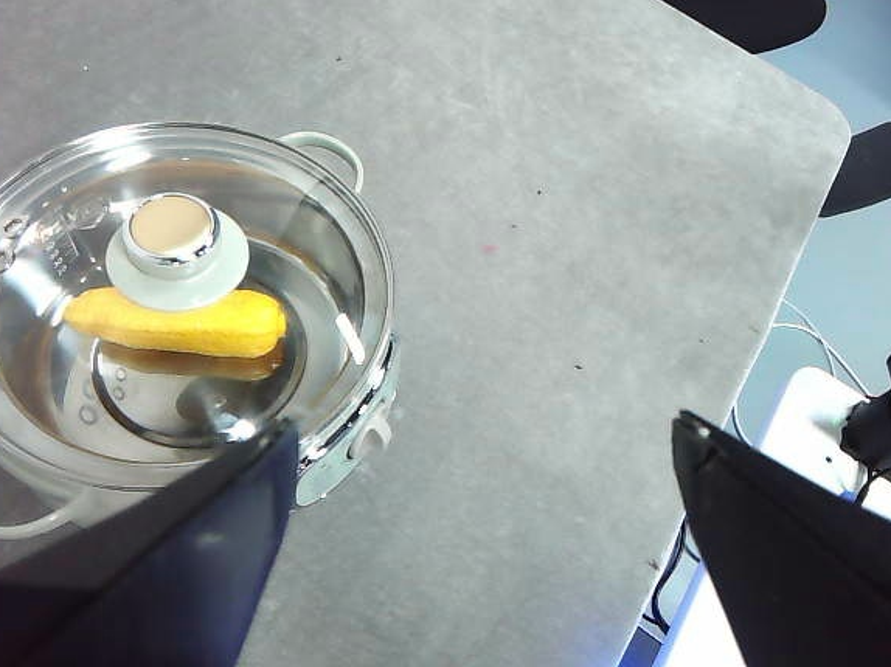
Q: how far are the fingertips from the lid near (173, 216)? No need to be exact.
Approximately 11 inches.
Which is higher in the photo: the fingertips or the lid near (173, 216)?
The lid near (173, 216).
